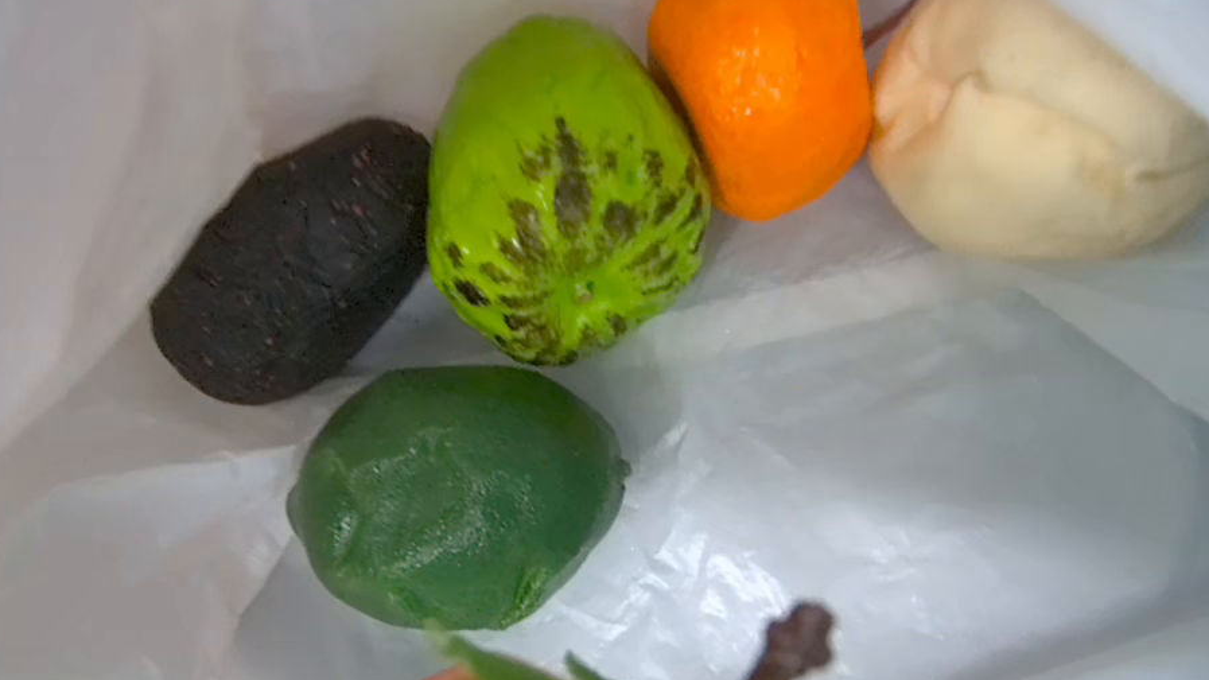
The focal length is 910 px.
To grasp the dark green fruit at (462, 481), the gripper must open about 7 centimetres.
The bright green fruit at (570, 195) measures 7 centimetres across.
